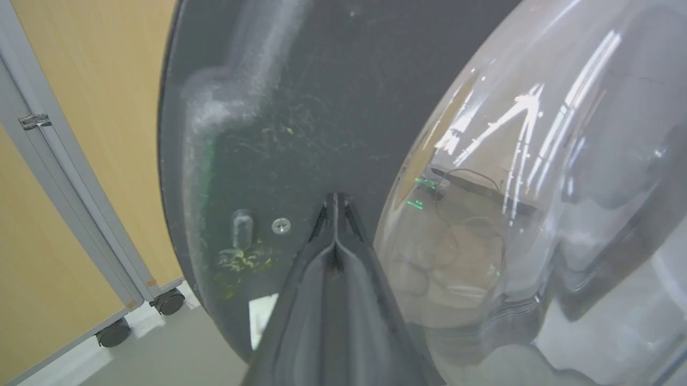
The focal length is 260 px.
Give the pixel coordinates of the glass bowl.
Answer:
(536,188)

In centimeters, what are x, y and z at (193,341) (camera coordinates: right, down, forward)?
(-33.7, 36.1, 59.6)

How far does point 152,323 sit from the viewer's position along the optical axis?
0.654 meters

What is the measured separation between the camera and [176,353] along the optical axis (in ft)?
1.885

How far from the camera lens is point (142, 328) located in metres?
0.641

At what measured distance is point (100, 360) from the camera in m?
0.571

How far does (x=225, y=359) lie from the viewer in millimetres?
562

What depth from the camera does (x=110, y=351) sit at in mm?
590

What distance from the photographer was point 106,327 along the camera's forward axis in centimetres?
61.8

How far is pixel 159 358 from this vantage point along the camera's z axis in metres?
0.570
